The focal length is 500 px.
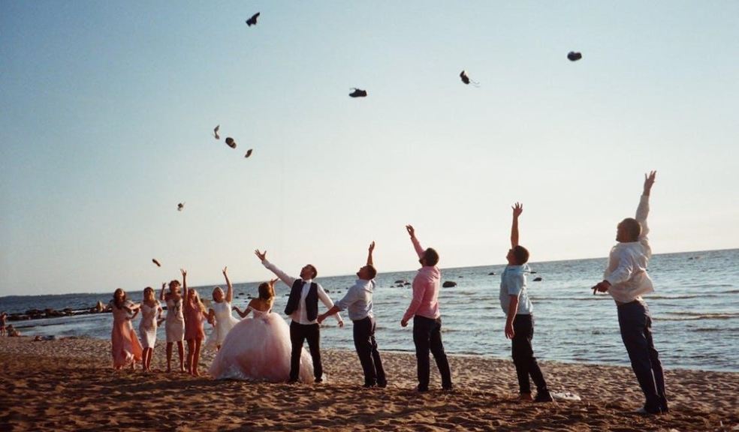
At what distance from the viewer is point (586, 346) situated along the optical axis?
18.7 m

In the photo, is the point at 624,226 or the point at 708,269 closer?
the point at 624,226

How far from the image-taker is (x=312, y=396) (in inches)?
310

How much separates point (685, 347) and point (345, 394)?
47.7 ft

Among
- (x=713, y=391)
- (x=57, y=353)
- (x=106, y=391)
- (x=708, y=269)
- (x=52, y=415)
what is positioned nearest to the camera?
(x=52, y=415)

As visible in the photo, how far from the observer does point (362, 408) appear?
711 cm

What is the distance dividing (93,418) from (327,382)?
4354 mm

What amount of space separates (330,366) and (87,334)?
28.3 metres

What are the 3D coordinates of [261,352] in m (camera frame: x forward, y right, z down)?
(9.44, -2.03, 2.59)

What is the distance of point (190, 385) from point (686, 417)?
7561 millimetres

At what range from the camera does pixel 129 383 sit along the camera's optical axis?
346 inches

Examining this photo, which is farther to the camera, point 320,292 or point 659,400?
point 320,292

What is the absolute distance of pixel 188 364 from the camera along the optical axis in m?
11.6

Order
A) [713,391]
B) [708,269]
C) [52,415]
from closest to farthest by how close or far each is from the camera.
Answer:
[52,415] < [713,391] < [708,269]

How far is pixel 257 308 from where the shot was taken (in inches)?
383

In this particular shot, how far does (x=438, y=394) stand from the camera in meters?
8.23

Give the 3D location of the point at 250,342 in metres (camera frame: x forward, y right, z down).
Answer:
(9.46, -2.25, 2.39)

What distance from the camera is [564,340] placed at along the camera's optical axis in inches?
812

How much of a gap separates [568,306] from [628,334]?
29978mm

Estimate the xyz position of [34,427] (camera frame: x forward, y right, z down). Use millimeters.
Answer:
(5828, -3900, 2464)

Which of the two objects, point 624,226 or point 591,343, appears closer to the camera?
point 624,226

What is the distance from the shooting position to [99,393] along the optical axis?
25.8 ft

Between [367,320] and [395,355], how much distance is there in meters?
10.5
